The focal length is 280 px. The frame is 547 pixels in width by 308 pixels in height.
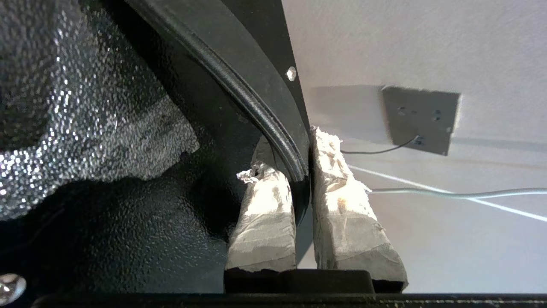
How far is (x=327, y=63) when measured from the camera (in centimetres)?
36.7

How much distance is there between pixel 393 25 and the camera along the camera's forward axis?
0.908 ft

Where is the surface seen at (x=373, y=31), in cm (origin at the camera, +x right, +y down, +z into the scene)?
(10.5, -13.1, 29.2)

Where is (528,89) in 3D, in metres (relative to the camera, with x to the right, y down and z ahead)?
(0.268, -0.068, 0.286)

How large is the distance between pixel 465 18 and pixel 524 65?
8.3 centimetres

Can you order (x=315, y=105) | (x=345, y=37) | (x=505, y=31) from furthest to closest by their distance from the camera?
(x=315, y=105) > (x=345, y=37) > (x=505, y=31)

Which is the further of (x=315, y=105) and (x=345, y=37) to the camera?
(x=315, y=105)

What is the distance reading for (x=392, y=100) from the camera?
38.2cm

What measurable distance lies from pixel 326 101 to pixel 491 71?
0.22 m

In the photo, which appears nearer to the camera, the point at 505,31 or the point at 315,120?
the point at 505,31

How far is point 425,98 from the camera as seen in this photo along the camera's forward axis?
354mm

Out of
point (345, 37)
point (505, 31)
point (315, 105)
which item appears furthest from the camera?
point (315, 105)

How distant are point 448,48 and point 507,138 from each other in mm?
182

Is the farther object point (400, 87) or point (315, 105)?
point (315, 105)

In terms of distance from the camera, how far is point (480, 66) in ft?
0.93

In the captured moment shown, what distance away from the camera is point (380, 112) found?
419mm

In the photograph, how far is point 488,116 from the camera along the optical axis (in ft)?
1.12

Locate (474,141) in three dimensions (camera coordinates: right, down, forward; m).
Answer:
(0.285, -0.016, 0.388)

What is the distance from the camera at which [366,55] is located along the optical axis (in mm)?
327

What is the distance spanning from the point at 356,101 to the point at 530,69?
0.660 feet

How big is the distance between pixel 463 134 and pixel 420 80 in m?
0.13

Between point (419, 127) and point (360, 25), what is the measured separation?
20.1 centimetres

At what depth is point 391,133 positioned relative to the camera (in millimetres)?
456
